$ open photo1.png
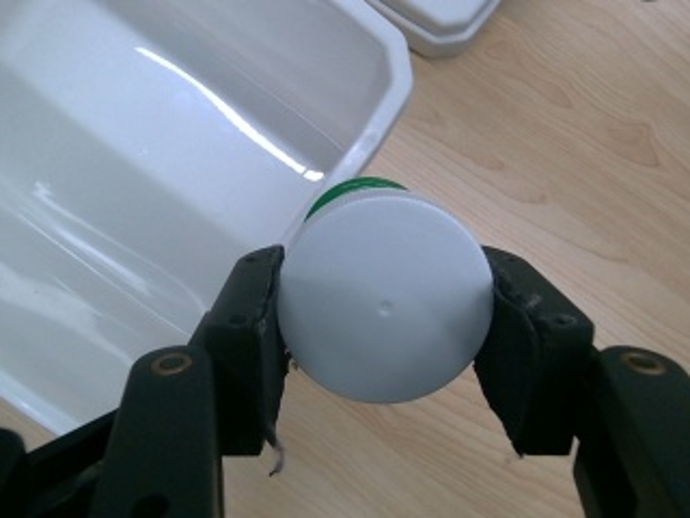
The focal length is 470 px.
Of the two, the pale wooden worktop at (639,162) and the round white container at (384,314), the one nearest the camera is the round white container.
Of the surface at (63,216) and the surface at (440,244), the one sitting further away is the surface at (63,216).
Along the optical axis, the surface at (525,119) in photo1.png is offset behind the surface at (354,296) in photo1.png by 0.21 m.
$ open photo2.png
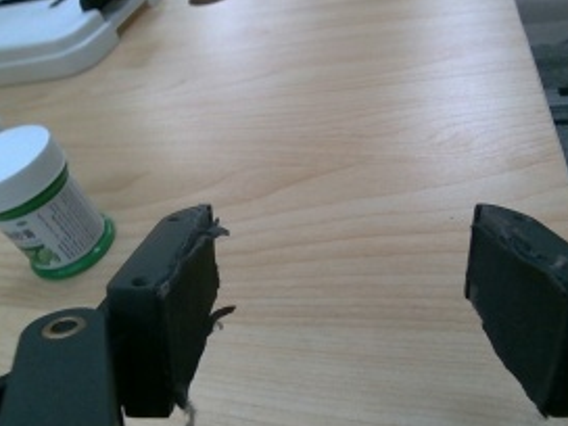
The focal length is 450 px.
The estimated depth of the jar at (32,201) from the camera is 0.18 m.
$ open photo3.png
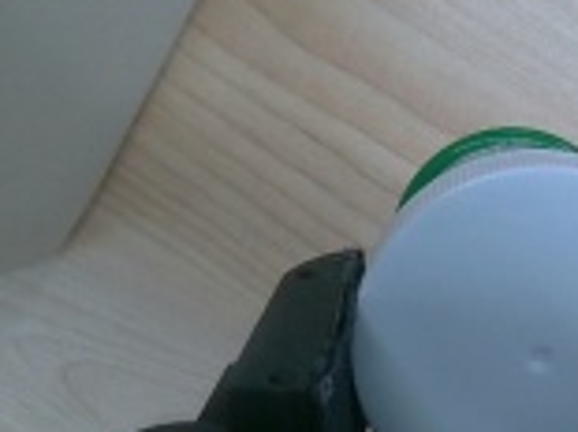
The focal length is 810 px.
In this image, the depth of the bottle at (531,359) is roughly 0.08 m.
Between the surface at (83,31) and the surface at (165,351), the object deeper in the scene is the surface at (165,351).
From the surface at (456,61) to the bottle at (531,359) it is 0.15 m.
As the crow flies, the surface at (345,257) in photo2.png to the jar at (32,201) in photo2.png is 0.12 m.
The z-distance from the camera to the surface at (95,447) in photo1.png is 0.07 m.
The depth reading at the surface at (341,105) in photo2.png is 0.25 m.
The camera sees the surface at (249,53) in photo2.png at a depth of 0.33 m.
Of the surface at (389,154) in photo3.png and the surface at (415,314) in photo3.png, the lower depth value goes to the surface at (415,314) in photo3.png.
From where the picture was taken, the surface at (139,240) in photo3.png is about 0.23 m away.
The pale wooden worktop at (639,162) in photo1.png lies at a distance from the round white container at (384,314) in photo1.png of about 0.29 m.
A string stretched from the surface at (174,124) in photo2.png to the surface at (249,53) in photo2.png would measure 0.09 m.
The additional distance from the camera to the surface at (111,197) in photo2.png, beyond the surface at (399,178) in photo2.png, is 0.04 m.
